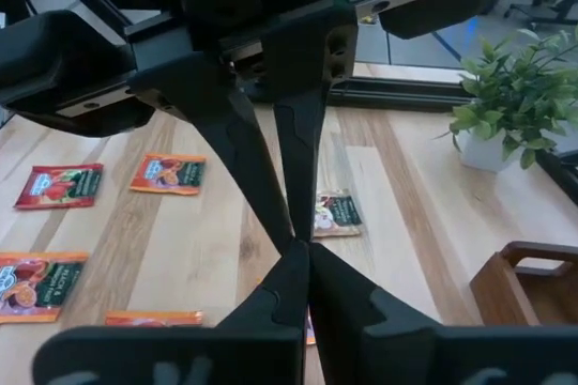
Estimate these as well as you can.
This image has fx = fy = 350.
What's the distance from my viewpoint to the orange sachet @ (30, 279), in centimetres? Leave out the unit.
28.9
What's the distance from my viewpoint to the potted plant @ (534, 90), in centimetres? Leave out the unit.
36.0
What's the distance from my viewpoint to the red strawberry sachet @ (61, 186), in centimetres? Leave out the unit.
37.5
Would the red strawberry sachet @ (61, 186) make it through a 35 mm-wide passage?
No.
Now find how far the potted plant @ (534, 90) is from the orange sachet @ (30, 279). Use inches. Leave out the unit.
20.3
